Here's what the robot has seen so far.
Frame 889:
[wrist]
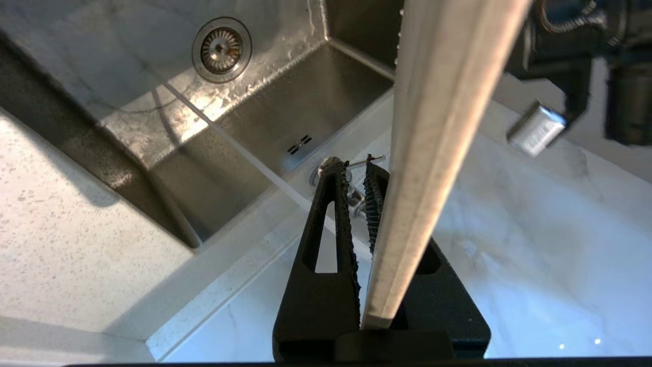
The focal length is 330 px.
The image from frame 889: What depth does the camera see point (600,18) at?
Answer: I'd say 23.2 cm.
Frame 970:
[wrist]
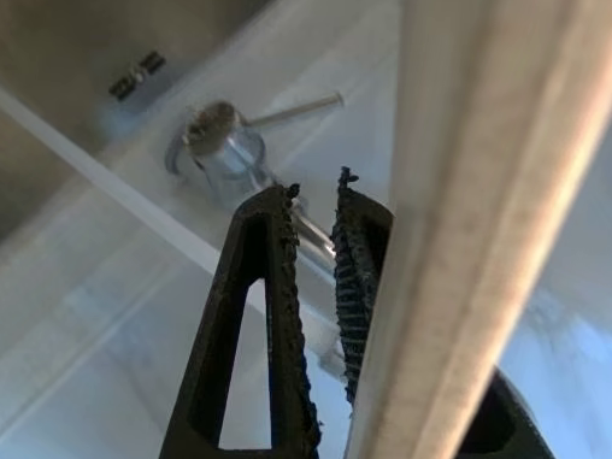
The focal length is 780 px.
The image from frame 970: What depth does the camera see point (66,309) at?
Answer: It's roughly 60.1 cm from the lens.
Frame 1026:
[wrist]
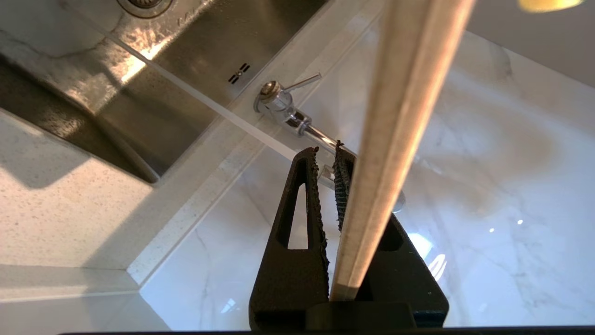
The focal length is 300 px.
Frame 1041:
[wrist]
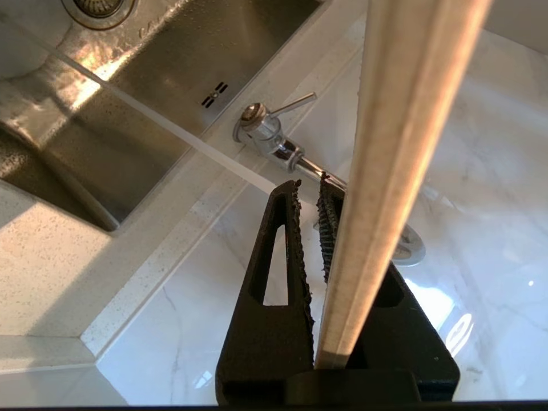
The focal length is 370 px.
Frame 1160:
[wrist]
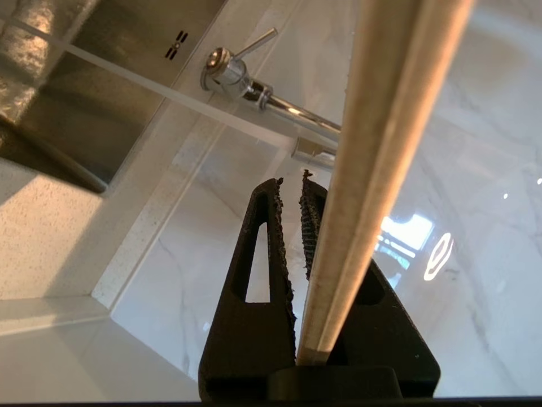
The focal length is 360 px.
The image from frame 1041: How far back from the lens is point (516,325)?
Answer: Around 49.1 cm.
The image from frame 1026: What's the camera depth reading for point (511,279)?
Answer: 49.2 cm.
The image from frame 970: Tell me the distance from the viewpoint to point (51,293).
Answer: 58.6 cm from the camera.
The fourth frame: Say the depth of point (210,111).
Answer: About 56.2 cm from the camera.
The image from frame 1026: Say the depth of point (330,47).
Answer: Around 68.0 cm.
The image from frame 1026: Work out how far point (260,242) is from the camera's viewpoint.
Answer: About 56.1 cm.
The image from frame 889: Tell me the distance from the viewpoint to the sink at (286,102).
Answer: 66.2 cm from the camera.
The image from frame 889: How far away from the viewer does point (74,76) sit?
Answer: Looks like 43.0 cm.
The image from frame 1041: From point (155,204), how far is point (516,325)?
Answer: That's roughly 52.8 cm.
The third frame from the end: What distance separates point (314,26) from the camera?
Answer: Roughly 60.8 cm from the viewpoint.
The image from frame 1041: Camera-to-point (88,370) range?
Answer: Roughly 52.8 cm from the viewpoint.
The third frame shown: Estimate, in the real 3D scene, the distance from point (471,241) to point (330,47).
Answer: About 49.1 cm.
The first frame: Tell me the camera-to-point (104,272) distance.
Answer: Around 39.5 cm.
